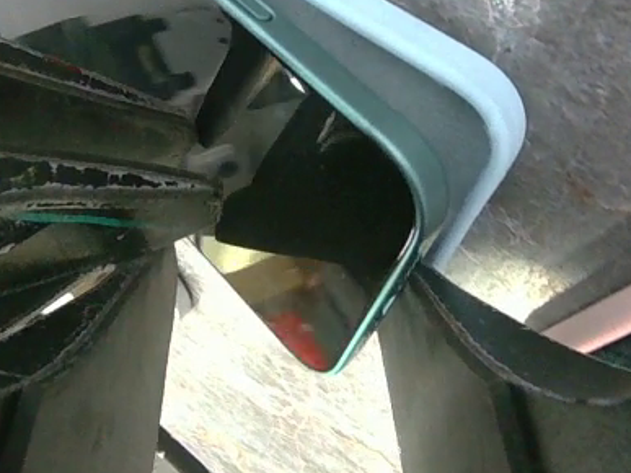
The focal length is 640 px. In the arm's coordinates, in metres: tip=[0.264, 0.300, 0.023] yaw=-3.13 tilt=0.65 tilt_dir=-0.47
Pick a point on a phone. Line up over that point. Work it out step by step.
Phone: at (333, 181)
Spot straight below the gripper: (277, 251)
Offset right in the image ≈ 0.017 m
Offset up in the image ≈ 0.030 m
Image right, in the arm's axes = (cos(yaw), sin(yaw)) = (cos(-3.13), sin(-3.13)) = (-1.000, -0.012)
Image up, in the arm's axes = (-sin(yaw), cos(yaw)) = (0.012, -1.000)
Move = offset right × image right + offset up × image up = 0.017 × (-1.000, -0.012) + 0.030 × (0.012, -1.000) = (-0.017, -0.030) m
Target = tip + move = (0.264, 0.300) + (-0.017, -0.030) = (0.247, 0.270) m
Distance to move = √((-0.017)² + (-0.030)²) = 0.034 m
Lined up to begin with (within 0.02 m)? 0.034 ≥ 0.02, so no
